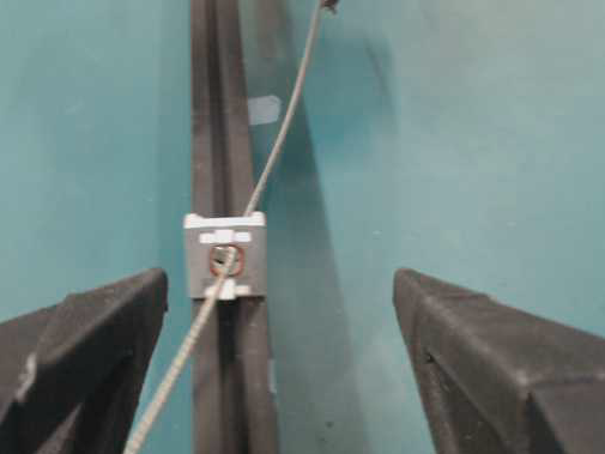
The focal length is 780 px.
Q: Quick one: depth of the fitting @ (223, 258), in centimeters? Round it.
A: 19 centimeters
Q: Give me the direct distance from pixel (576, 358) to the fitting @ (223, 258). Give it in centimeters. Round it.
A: 11 centimeters
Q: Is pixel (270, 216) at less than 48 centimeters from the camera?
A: yes
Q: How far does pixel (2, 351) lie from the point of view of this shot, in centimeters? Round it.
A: 9 centimeters
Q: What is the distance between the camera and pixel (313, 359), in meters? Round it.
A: 0.23 meters
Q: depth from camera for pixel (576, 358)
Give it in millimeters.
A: 89 millimeters
